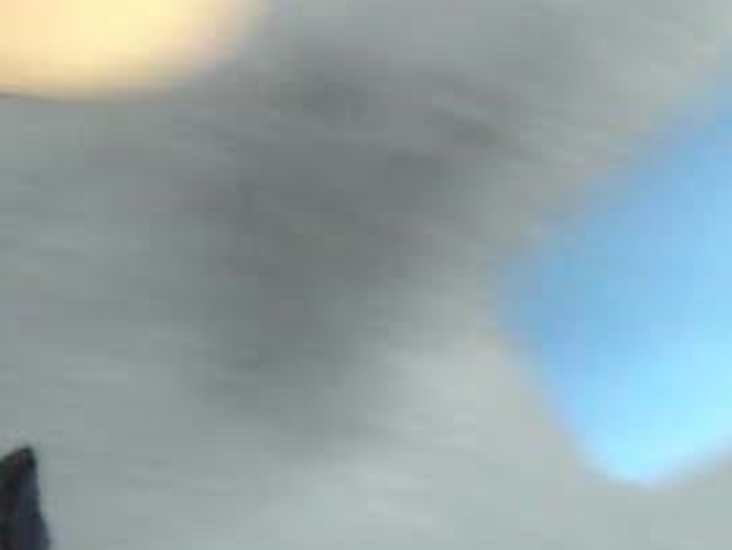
I'd like to know which is nearer the camera: the surface at (145,175) or the surface at (545,66). Tell me briefly.
The surface at (145,175), it seems.
I'd like to know which is nearer the camera: the surface at (404,50) or the surface at (151,167). Tell me briefly.
The surface at (151,167), it seems.
Say the depth of the surface at (379,510). (in cm) Tell me briefly.
Looks like 34.4 centimeters.
